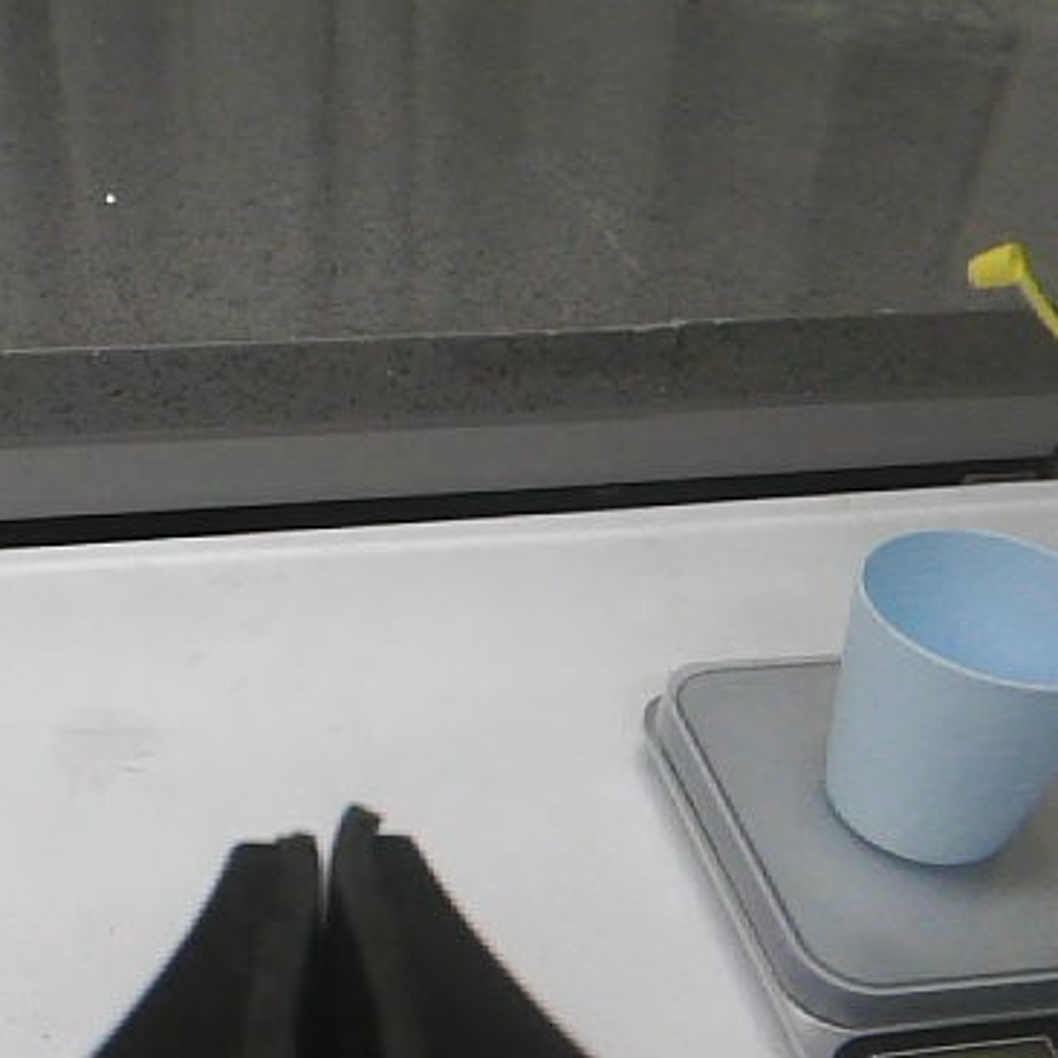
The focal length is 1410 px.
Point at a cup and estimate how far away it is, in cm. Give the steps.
Pixel: (990, 646)
Edge pixels: (914, 860), (1020, 542)
Apparent size = sqrt((1020 - 914)^2 + (860 - 542)^2) = 335 px
Actual size ≈ 10.1 cm
Distance from the camera = focal length * actual size / apparent size = 1410 * 10.1 / 335 = 42.5 cm
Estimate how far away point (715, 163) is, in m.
0.766
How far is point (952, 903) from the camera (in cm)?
42.7
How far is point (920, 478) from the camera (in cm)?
70.2
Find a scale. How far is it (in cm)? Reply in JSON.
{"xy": [1016, 1027], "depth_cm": 41.0}
